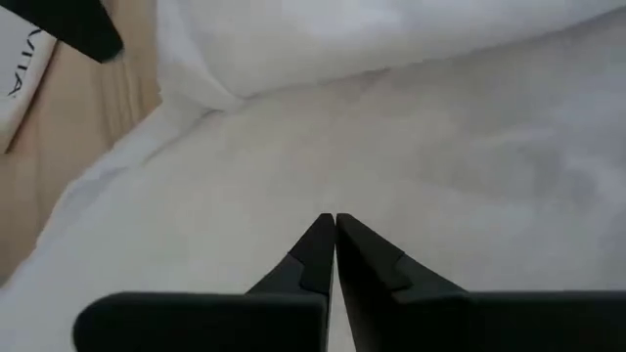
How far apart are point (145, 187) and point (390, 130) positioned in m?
0.17

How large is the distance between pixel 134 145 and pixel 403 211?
199 mm

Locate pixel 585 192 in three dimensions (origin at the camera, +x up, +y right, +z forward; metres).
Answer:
(-0.006, 0.110, 0.127)

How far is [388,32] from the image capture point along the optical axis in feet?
0.54

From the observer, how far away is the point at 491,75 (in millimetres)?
148

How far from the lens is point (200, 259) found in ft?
0.64

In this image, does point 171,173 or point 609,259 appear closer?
point 609,259

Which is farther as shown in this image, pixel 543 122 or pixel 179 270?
pixel 179 270

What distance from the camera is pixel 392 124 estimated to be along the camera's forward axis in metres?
0.16

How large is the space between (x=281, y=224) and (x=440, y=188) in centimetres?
8.5

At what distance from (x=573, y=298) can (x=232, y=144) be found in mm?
188

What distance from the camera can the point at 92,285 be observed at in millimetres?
228

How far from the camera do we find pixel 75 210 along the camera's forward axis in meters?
0.25

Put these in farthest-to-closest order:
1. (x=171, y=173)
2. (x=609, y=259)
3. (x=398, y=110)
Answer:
1. (x=171, y=173)
2. (x=398, y=110)
3. (x=609, y=259)

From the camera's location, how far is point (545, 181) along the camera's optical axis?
13.3 cm

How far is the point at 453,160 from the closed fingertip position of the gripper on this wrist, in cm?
7.3

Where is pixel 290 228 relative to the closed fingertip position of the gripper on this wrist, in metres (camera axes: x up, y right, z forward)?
(-0.010, -0.022, 0.066)

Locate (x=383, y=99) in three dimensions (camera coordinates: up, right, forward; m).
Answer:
(0.041, 0.038, 0.167)

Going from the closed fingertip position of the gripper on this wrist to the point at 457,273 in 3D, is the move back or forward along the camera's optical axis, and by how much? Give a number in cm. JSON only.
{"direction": "forward", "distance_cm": 3.1}

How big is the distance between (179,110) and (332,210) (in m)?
0.13

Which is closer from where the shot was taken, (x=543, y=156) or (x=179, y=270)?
(x=543, y=156)

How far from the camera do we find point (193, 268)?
0.20m

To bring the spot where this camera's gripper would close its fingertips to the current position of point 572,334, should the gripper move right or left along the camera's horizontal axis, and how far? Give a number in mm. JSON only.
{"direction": "right", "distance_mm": 19}

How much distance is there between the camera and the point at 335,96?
0.18 m

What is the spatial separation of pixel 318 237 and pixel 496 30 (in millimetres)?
135

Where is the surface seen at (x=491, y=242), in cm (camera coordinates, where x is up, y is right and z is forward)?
(-2.8, 7.8, 13.7)

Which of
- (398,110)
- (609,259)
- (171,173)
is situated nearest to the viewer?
(609,259)
